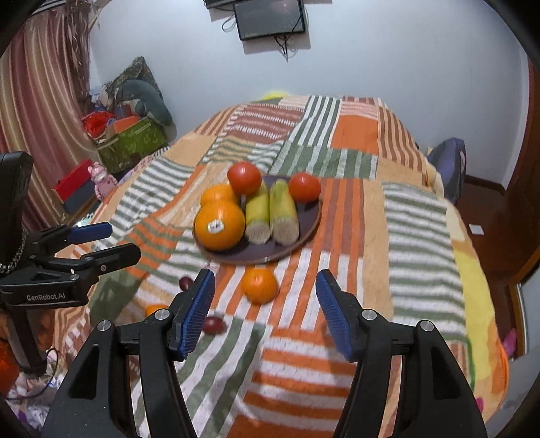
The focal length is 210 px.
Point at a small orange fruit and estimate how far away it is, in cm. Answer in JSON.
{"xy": [220, 222], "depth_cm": 24.1}
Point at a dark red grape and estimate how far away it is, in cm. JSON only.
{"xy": [214, 326], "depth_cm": 18.3}
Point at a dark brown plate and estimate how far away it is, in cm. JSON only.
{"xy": [246, 253], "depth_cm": 26.4}
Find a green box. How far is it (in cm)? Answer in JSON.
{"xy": [143, 139], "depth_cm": 130.7}
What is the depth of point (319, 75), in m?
1.00
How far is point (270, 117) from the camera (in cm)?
53.3
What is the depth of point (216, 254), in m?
0.27
